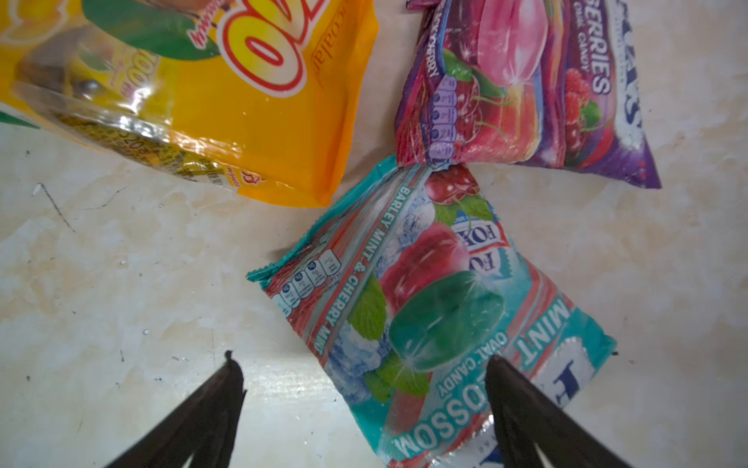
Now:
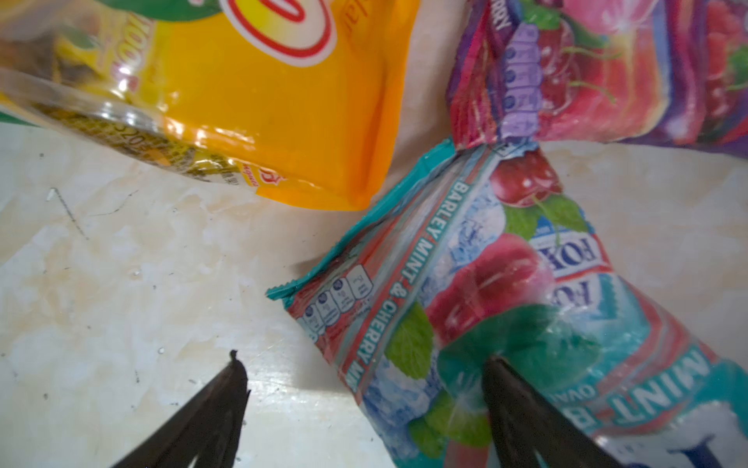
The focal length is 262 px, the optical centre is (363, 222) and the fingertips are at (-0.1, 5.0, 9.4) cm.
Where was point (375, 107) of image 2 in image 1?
[337, 129]
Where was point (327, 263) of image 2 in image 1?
[299, 249]
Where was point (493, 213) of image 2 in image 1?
[426, 208]
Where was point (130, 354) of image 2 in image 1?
[115, 336]
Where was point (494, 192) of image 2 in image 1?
[428, 194]
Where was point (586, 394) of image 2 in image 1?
[501, 341]
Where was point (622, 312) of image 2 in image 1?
[514, 273]
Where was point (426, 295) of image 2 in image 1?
[379, 269]
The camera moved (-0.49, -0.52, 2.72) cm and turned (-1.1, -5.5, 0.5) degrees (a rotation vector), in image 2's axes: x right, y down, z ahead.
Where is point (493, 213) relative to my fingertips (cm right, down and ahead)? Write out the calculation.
Same point in image 1: (426, 208)
Lens distortion: small
Without the rotation = (426, 208) rotated by (1.1, 5.5, -0.5) degrees = (453, 202)
Disparity in x = 453 - 493 = -40 px
Pixels from centre = 453 - 363 = 90 px
Depth = (focal length * move right - pixels from centre * move ahead) / disparity = (262 * (-0.49) - 90 * 2.72) / (-40) = (-128.38 - 244.8) / (-40) = -373.18 / (-40) = 9.3 cm
Right of the camera = (x - centre x) * depth / focal length = (493 - 363) * 9.3 / 262 = 4.6 cm
Down from the camera = (y - centre y) * depth / focal length = (213 - 222) * 9.3 / 262 = -0.3 cm
From the fingertips = (right, down, depth) - fingertips = (4.6, -0.3, 9.3) - (-0.1, 5.0, 9.4) = (4.7, -5.3, -0.1) cm
Would the fingertips close on that exact spot? no
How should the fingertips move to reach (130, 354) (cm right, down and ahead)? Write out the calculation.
Same point in image 1: (115, 336)
Lens distortion: small
Without the rotation = (115, 336) rotated by (1.1, 5.5, -0.5) degrees = (161, 323)
Disparity in x = 161 - 130 = 31 px
Pixels from centre = 161 - 363 = -202 px
Depth = (focal length * move right - pixels from centre * move ahead) / disparity = (262 * (-0.49) - (-202) * 2.72) / 31 = (-128.38 - (-549.44)) / 31 = 421.06 / 31 = 13.6 cm
Right of the camera ~ -12.1 cm
Down from the camera ~ 6.4 cm
From the fingertips = (right, down, depth) - fingertips = (-12.1, 6.4, 13.6) - (-0.1, 5.0, 9.4) = (-12.0, 1.4, 4.2) cm
Would the fingertips close on that exact spot? no
